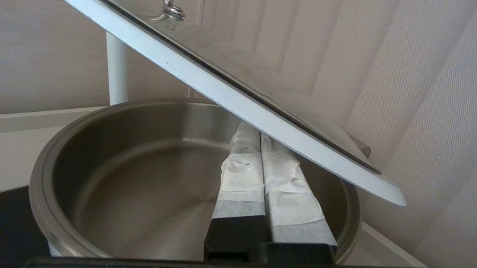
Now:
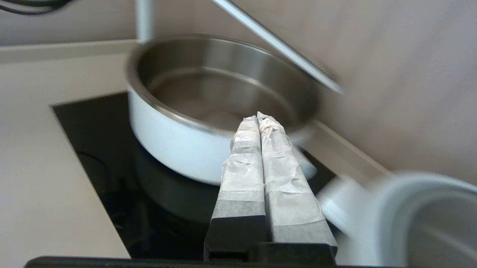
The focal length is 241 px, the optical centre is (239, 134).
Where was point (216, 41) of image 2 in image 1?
[196, 105]
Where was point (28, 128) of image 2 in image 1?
out of view
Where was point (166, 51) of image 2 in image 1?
[128, 123]
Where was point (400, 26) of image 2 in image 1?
[454, 83]
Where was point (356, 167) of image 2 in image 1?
out of view
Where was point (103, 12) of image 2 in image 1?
[70, 78]
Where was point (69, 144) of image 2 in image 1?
out of view
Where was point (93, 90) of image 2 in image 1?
[23, 177]
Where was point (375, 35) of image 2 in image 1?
[414, 95]
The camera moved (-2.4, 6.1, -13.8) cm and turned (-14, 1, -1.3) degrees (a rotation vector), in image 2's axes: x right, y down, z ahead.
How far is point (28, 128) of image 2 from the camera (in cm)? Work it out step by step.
Match in image 1: out of view, so can't triangulate
Depth: about 37.2 cm
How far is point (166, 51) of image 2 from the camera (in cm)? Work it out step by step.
Match in image 1: (128, 123)
Lens distortion: small
Corrected for the turn = (128, 123) rotated by (14, -1, 1.3) degrees = (119, 59)
Parallax in x = 119 - 166 = -47 px
Pixels from centre = 119 - 239 = -120 px
Depth = (focal length * move right - pixels from centre * move ahead) / parallax = (241 * (-2.4) - (-120) * (-13.8)) / (-47) = (-578.4 - 1656) / (-47) = -2234.4 / (-47) = 47.5 cm
